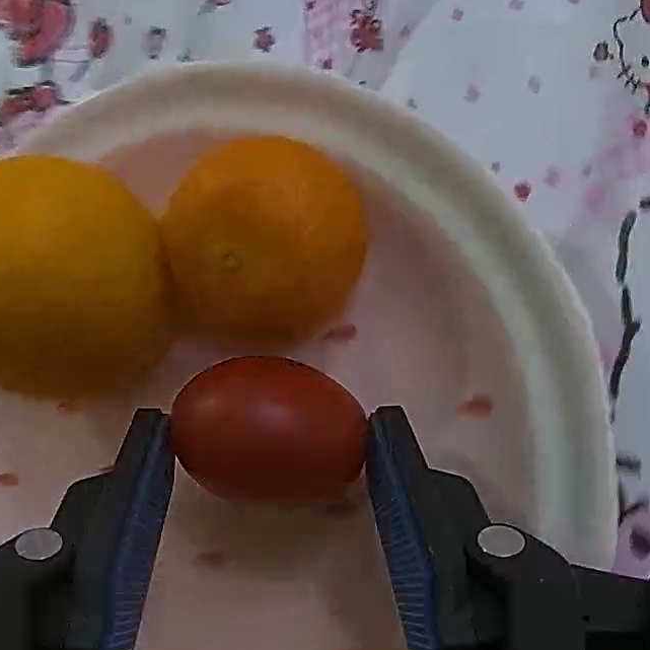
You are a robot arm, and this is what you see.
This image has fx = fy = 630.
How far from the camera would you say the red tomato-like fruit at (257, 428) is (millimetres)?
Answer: 111 mm
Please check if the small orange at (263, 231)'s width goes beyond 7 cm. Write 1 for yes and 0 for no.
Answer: 0
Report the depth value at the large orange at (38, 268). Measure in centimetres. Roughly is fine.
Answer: 12 cm
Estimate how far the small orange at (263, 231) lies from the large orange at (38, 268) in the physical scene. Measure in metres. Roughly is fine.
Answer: 0.05 m
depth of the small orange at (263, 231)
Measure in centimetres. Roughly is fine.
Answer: 12 cm
